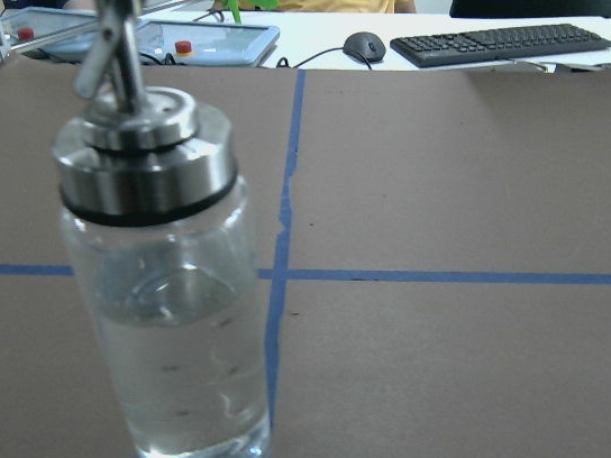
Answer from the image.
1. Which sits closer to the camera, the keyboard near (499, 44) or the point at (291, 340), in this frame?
The point at (291, 340), by the look of it.
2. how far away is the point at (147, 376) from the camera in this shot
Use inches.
The point at (147, 376) sits about 7.0 inches away.
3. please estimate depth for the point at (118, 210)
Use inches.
The camera is 5.7 inches from the point at (118, 210).
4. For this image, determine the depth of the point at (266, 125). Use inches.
About 21.1 inches from the camera.
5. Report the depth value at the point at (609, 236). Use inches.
15.3 inches or so.
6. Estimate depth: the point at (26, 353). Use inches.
The depth is 11.6 inches.
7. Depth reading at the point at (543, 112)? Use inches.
Its depth is about 22.4 inches.
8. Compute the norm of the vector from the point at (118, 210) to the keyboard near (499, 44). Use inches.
~41.0 inches
